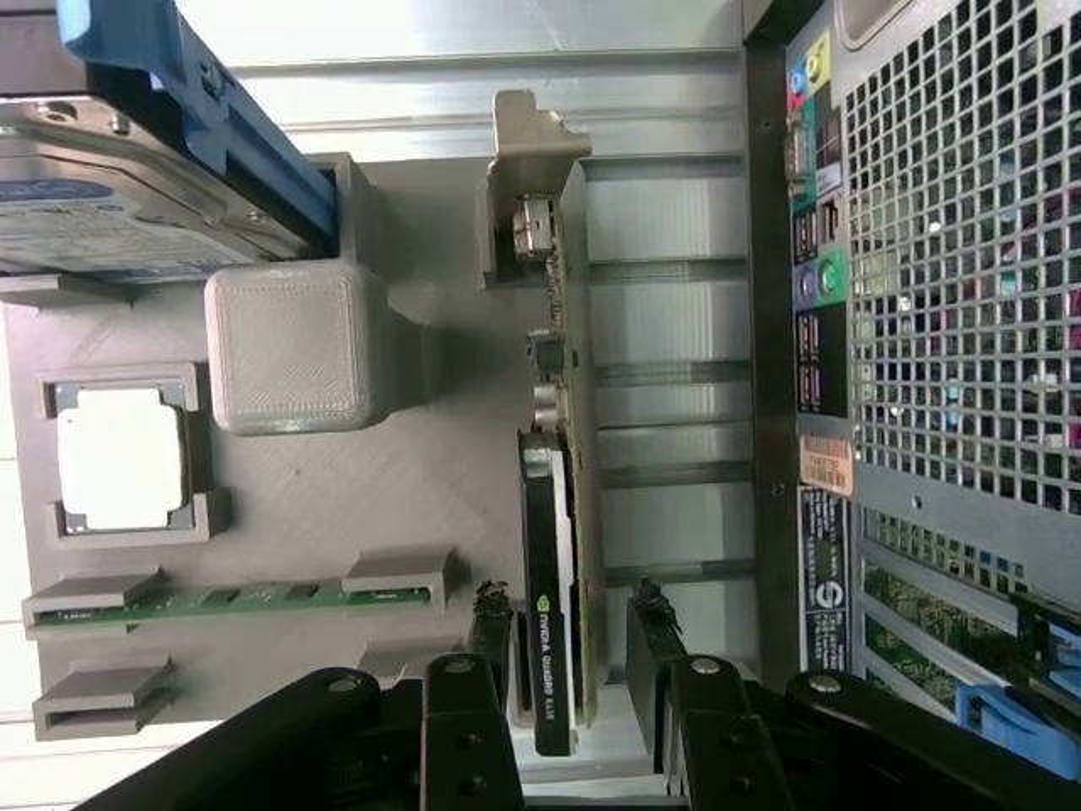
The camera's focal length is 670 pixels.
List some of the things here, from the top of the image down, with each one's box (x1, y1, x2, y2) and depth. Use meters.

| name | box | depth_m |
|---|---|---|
| hard drive | [0, 0, 336, 284] | 0.118 |
| gray plastic tray | [7, 161, 547, 721] | 0.254 |
| gray plastic box | [204, 262, 392, 436] | 0.110 |
| CPU processor | [57, 389, 189, 532] | 0.232 |
| green RAM stick | [34, 581, 431, 629] | 0.235 |

